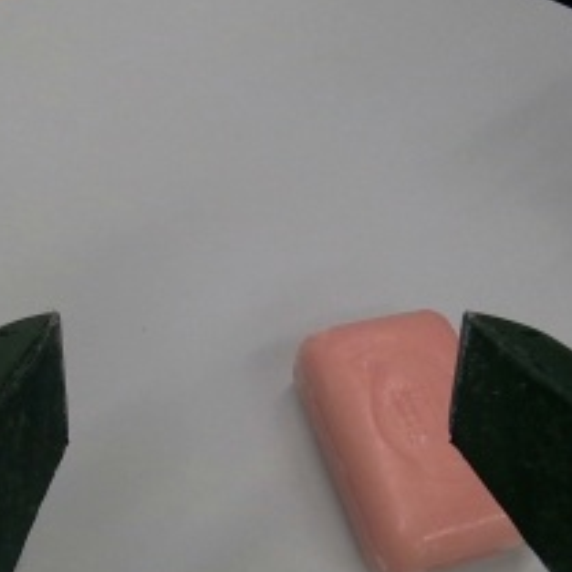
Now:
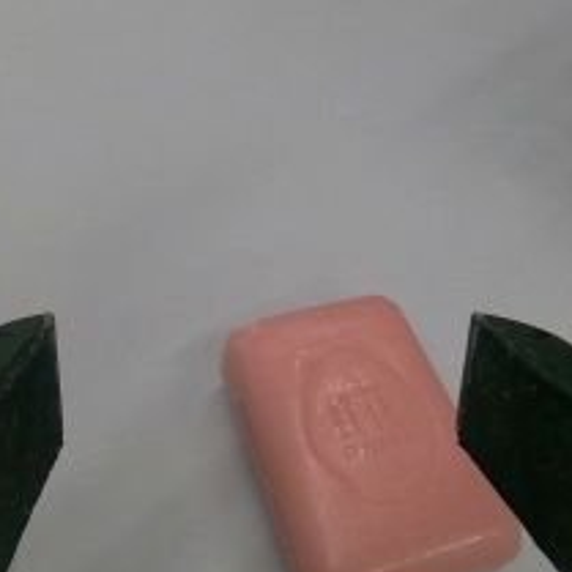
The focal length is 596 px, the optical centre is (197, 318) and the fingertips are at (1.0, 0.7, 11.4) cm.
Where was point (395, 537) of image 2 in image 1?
[453, 506]
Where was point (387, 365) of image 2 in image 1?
[439, 367]
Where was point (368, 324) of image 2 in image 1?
[423, 333]
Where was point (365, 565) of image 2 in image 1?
[429, 528]
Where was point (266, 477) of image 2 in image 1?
[341, 458]
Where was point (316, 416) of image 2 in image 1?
[384, 407]
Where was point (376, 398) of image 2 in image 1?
[432, 394]
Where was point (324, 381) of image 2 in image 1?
[388, 379]
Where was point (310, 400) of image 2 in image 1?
[378, 394]
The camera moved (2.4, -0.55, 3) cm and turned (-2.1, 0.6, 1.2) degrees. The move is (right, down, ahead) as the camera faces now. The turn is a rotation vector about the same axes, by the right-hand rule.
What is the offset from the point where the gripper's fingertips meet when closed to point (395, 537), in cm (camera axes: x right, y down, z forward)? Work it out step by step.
Match in image 1: (453, 506)
Lens distortion: small
With the camera's turn undone = (453, 506) rotated by (2.1, -0.6, -1.2) degrees = (447, 476)
Parallax in y = 476 - 537 = -61 px
Pixels from centre = 476 - 318 = 158 px
Depth = (focal length * move down - pixels from centre * move ahead) / parallax = (596 * (-0.55) - 158 * 3) / (-61) = (-327.8 - 474) / (-61) = -801.8 / (-61) = 13.1 cm
Right of the camera = (x - centre x) * depth / focal length = (395 - 197) * 13.1 / 596 = 4.4 cm
Down from the camera = (y - centre y) * depth / focal length = (537 - 318) * 13.1 / 596 = 4.8 cm
Offset = (right, down, depth) - fingertips = (4.4, 4.8, 13.1) - (1.0, 0.7, 11.4) = (3.4, 4.1, 1.7) cm
Is that point where the fingertips would close? no
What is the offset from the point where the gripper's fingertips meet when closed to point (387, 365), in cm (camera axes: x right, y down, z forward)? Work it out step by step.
Match in image 1: (439, 367)
Lens distortion: small
With the camera's turn undone = (439, 367) rotated by (2.1, -0.6, -1.2) degrees = (432, 340)
Parallax in x = 432 - 387 = 45 px
Pixels from centre = 432 - 197 = 235 px
Depth = (focal length * move right - pixels from centre * move ahead) / parallax = (596 * 2.4 - 235 * 3) / 45 = (1430.4 - 705) / 45 = 725.4 / 45 = 16.1 cm
Right of the camera = (x - centre x) * depth / focal length = (387 - 197) * 16.1 / 596 = 5.1 cm
Down from the camera = (y - centre y) * depth / focal length = (365 - 318) * 16.1 / 596 = 1.3 cm
Offset = (right, down, depth) - fingertips = (5.1, 1.3, 16.1) - (1.0, 0.7, 11.4) = (4.1, 0.6, 4.7) cm
Is that point where the fingertips would close? no
